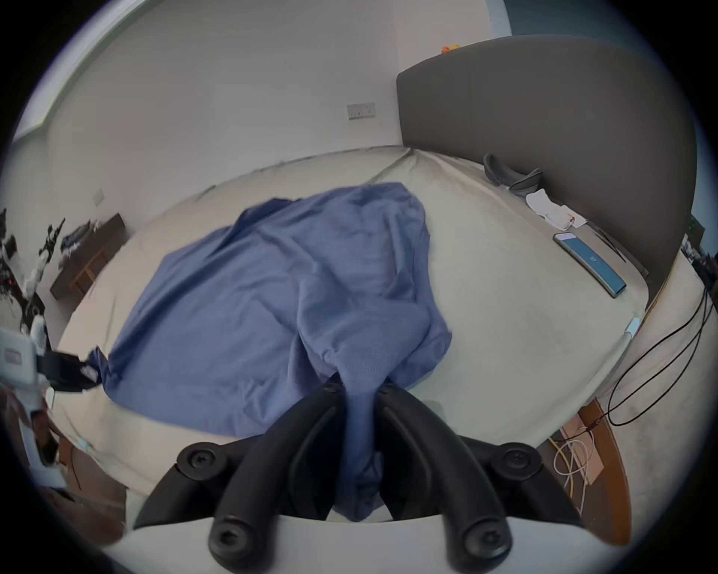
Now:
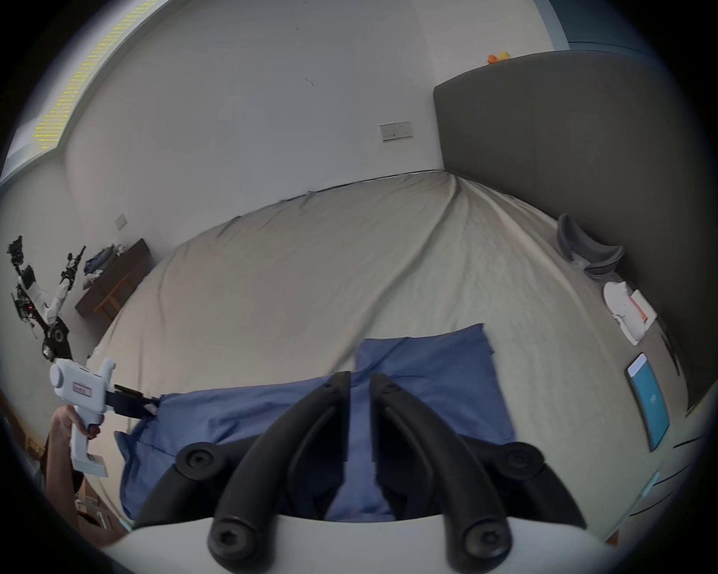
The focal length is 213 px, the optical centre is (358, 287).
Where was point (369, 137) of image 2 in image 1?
[337, 115]
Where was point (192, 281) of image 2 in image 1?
[174, 229]
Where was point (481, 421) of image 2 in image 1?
[417, 241]
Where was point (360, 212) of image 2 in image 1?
[326, 168]
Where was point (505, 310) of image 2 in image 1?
[435, 201]
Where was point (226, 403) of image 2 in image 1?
[212, 267]
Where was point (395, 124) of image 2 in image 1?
[360, 104]
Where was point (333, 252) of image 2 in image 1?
[303, 188]
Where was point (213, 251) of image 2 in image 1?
[192, 209]
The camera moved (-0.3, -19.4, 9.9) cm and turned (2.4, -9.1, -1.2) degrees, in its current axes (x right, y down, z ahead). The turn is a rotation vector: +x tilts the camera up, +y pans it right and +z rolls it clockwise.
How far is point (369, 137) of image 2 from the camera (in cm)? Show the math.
Match in image 1: (337, 115)
Lens distortion: too large to triangulate
Depth by eye ≈ 98.6 cm
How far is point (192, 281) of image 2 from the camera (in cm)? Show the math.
Match in image 1: (174, 229)
Lens distortion: too large to triangulate
Depth by eye ≈ 63.3 cm
